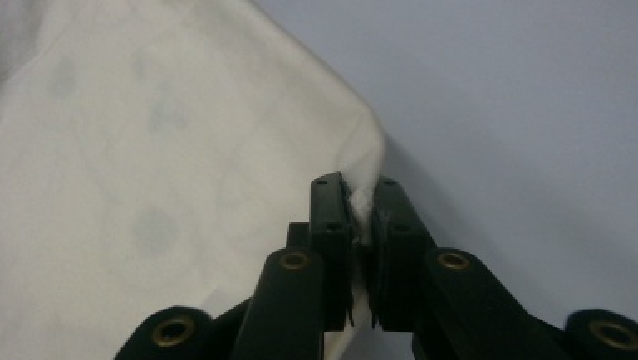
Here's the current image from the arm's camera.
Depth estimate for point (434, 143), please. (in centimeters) 16.3 centimeters
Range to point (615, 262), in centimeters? 13.1 centimeters
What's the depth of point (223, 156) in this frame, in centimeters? 16.1 centimeters
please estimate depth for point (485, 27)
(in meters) 0.195 meters
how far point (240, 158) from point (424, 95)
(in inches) 3.7 inches
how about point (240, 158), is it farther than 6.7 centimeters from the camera yes
